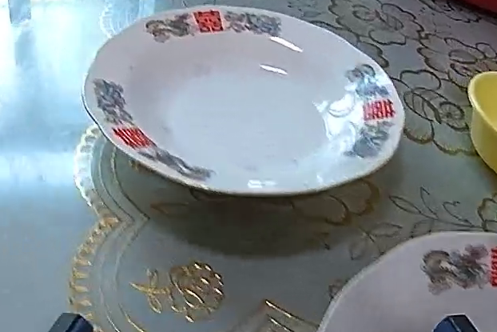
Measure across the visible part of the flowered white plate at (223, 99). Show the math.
Real span ≈ 20.0 cm
Edge pixels: (84, 87), (403, 115)
Span in pixels = sqrt((403 - 84)^2 + (115 - 87)^2) = 320 px
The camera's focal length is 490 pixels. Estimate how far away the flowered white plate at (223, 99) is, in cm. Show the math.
Depth = focal length * real span / span in pixels = 490 * 20.0 / 320 = 30.6 cm
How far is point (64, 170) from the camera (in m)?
0.280
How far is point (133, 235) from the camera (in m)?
0.257
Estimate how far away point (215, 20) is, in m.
0.366
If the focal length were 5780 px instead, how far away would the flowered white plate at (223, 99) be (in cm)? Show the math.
Depth = focal length * real span / span in pixels = 5780 * 20.0 / 320 = 361.2 cm
